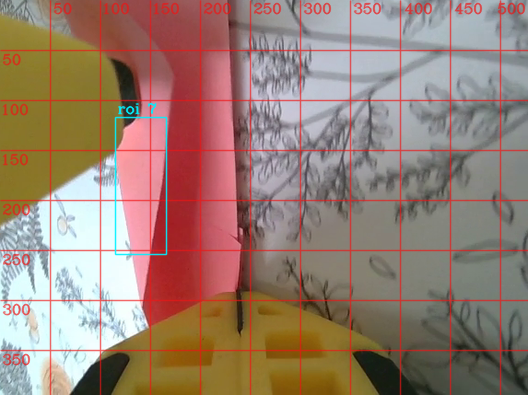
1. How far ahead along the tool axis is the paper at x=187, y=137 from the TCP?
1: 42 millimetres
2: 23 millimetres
2
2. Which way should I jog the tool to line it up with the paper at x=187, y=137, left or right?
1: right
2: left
2
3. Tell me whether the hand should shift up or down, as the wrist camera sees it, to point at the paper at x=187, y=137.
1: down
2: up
2
